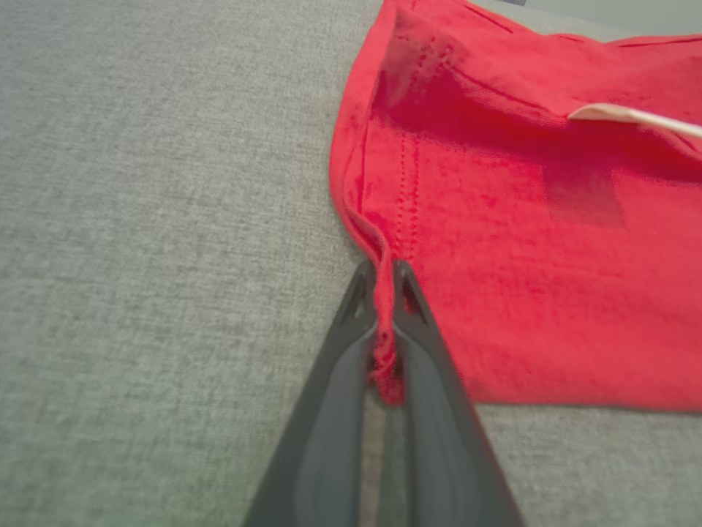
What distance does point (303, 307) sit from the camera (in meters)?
0.089

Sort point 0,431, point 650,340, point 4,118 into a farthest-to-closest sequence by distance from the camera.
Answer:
point 4,118, point 650,340, point 0,431

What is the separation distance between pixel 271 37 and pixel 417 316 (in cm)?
14.0

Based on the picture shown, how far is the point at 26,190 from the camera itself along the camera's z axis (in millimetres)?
98

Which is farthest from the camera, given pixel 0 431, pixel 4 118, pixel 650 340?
pixel 4 118

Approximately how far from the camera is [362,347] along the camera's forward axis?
0.242 feet

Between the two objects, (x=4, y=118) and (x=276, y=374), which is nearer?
(x=276, y=374)

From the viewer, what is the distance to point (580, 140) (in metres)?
0.118

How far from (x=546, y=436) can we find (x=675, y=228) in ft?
0.292

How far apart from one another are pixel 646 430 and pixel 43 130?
18.8cm

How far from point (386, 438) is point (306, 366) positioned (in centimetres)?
2.3

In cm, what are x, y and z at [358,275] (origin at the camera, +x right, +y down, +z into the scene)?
(0.2, 0.3, 9.1)

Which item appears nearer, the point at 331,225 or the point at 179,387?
the point at 179,387

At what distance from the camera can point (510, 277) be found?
9.8cm

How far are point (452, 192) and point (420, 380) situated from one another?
0.217ft

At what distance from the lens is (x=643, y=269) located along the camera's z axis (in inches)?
4.02

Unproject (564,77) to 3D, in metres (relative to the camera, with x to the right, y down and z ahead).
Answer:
(0.090, -0.079, 0.142)

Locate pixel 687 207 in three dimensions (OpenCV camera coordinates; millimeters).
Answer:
(120, -20, 117)

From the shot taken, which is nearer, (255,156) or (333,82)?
(255,156)

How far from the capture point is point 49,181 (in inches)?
3.95

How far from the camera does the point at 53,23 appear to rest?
0.473 ft

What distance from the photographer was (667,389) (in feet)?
0.281

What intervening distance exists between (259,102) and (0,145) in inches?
3.07
